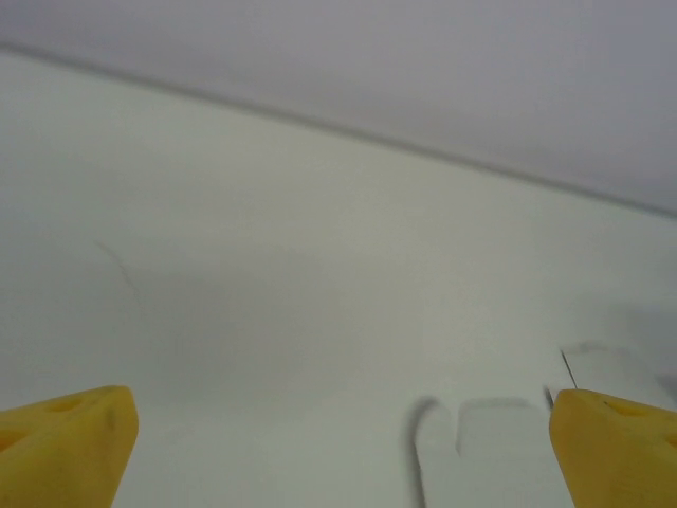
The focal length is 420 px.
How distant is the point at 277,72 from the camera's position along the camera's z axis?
1.402ft

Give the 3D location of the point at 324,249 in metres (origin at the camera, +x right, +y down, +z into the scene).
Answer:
(-0.009, -0.004, 0.363)

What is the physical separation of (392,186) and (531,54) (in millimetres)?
207

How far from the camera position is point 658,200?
653 millimetres

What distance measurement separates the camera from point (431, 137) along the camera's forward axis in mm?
522

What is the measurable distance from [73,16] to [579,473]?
46.4 cm

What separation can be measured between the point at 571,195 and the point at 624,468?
0.59 meters

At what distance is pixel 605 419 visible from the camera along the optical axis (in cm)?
7.5

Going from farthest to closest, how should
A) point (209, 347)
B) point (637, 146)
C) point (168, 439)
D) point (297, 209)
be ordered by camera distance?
point (637, 146)
point (297, 209)
point (209, 347)
point (168, 439)

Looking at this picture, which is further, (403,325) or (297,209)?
(297,209)

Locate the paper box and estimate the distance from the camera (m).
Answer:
(498, 450), 0.300 m

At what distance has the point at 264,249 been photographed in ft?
1.12

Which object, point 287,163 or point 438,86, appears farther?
point 438,86

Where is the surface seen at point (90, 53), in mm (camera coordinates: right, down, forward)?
(-228, -187, 383)

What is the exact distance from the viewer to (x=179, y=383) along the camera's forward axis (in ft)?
0.84

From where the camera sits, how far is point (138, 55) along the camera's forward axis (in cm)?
39.1

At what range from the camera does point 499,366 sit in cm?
34.8

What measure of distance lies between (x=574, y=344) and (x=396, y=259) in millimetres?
193
